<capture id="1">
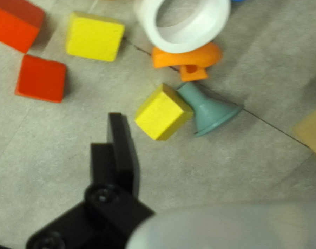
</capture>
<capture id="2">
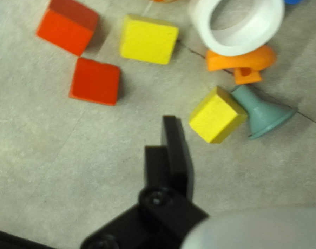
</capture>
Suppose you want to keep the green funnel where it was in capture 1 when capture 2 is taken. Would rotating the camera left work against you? yes
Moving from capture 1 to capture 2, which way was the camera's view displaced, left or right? left
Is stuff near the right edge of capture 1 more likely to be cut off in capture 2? yes
